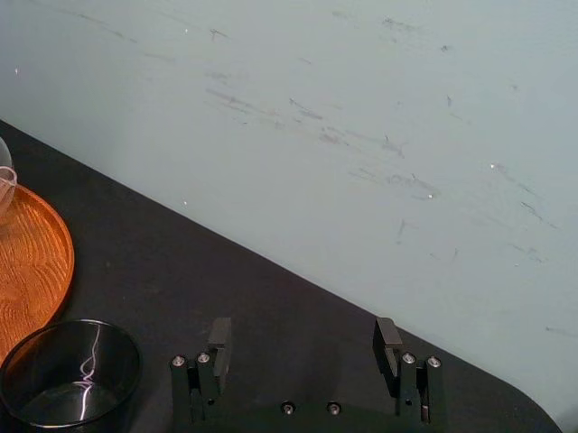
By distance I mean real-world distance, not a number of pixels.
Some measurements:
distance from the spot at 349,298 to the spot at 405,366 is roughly 28.0 cm
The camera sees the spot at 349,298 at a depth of 42.7 cm.
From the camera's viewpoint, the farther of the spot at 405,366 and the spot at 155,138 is the spot at 155,138.
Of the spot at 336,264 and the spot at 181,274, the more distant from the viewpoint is the spot at 336,264.
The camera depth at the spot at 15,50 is 46.8 cm.
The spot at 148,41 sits 40.4 cm from the camera.
